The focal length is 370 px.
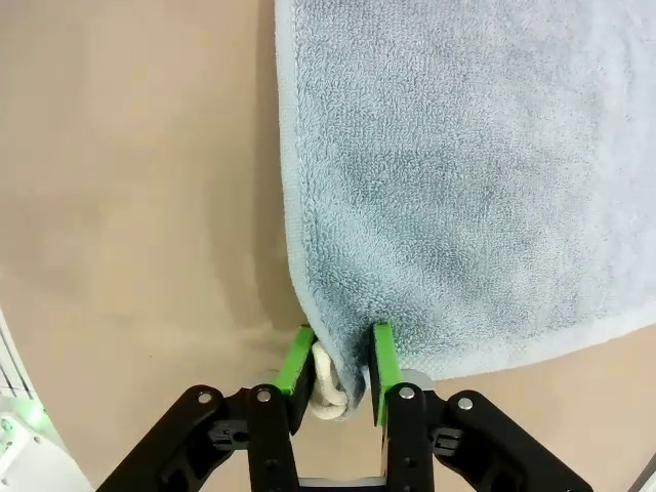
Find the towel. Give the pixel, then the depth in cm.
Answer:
(461, 185), 13.5 cm

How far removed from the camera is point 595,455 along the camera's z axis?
0.23 m

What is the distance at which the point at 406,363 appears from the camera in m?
0.15

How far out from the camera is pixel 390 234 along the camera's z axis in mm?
137

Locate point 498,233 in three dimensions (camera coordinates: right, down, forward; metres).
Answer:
(0.070, -0.008, 0.144)

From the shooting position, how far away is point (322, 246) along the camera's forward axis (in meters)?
0.13

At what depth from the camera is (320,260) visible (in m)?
0.13

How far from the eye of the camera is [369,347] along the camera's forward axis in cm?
14.2

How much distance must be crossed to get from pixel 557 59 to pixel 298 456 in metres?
0.23

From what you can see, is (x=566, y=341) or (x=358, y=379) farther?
(x=566, y=341)

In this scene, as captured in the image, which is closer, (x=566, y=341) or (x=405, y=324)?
(x=405, y=324)

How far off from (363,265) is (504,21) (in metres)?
0.11

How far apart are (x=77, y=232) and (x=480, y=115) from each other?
16.3 cm

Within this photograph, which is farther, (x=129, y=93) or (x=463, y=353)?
(x=463, y=353)

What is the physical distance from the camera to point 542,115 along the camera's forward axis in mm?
129

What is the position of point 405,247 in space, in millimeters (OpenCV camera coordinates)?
(29, -2, 139)

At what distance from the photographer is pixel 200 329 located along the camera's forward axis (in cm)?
14.3

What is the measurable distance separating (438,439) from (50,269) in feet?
0.53
